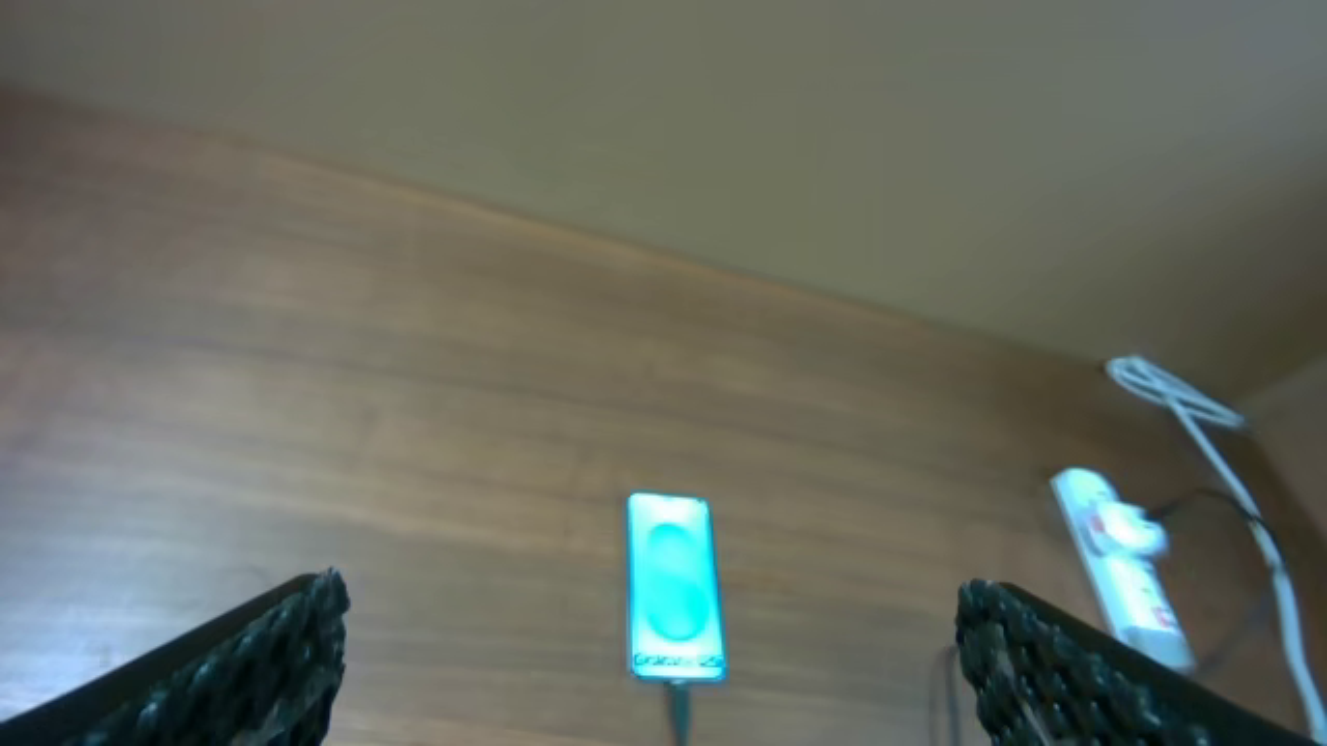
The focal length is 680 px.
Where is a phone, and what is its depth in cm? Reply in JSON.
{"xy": [674, 610], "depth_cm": 50.0}
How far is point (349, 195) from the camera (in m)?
0.663
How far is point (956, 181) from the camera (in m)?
0.698
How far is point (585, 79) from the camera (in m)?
0.615
